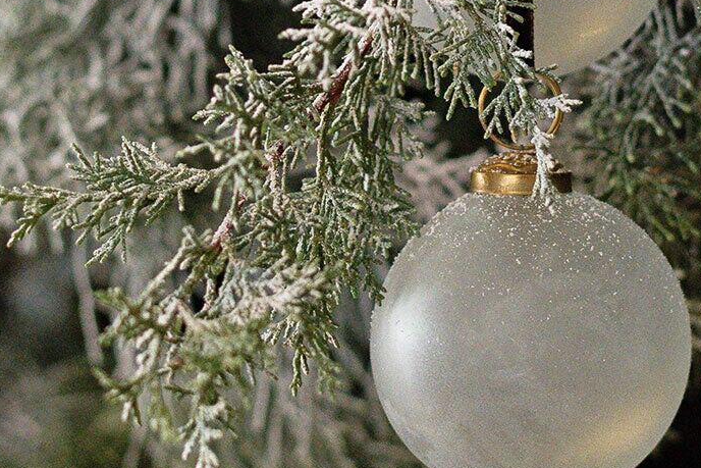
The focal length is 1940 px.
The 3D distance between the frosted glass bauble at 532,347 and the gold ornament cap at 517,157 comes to 0.052 m.
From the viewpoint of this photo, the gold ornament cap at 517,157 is 0.494 m away.
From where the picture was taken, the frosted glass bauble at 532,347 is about 0.466 m away.
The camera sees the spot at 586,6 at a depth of 0.502 m.
